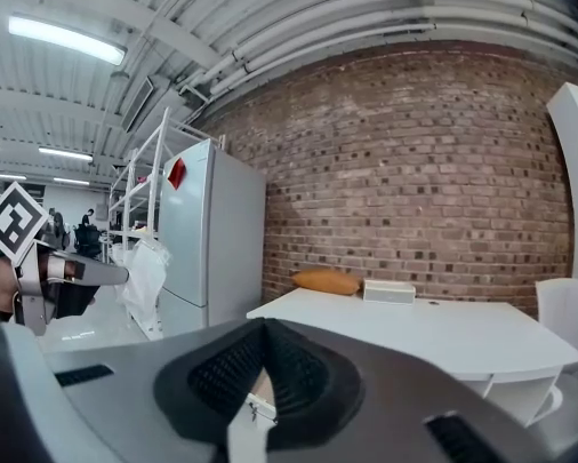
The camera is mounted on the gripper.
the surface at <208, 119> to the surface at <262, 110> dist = 3.0 feet
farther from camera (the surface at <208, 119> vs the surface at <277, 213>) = the surface at <208, 119>
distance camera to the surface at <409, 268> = 2.8 feet
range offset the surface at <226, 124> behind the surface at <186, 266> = 2.7 feet
